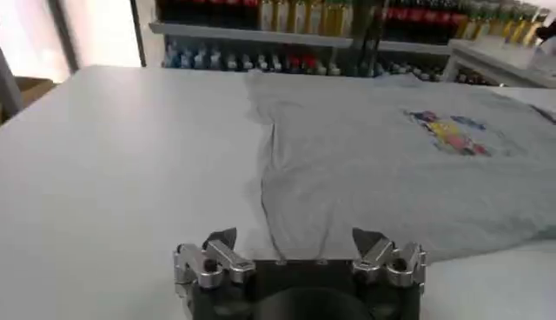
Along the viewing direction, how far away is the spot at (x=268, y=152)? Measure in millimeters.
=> It's about 357 millimeters away.
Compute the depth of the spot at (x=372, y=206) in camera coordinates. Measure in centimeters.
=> I'd estimate 29.3 centimeters.
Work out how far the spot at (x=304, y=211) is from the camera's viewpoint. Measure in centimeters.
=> 27.8 centimeters, roughly.
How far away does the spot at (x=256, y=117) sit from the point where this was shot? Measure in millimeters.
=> Close to 429 millimeters.
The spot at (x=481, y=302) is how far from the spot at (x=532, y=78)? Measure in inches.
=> Around 39.0 inches.
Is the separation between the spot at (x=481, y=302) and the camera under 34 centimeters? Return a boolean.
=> true
